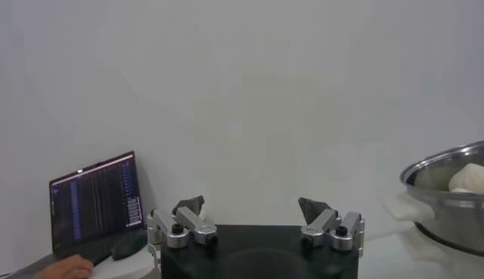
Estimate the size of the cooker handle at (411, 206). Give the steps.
True size ≈ 5.8 cm
Edges: (385, 206), (429, 206)
Apparent size = 429 - 385 = 44 px
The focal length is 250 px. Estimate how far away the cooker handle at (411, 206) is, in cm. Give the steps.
Distance from the camera = focal length · true size / apparent size = 250 · 5.8 / 44 = 33.0 cm
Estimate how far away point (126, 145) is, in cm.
82.3
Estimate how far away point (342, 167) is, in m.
0.68
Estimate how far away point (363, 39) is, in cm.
65.3
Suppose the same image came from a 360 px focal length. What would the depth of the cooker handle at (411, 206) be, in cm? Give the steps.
Distance from the camera = focal length · true size / apparent size = 360 · 5.8 / 44 = 47.5 cm
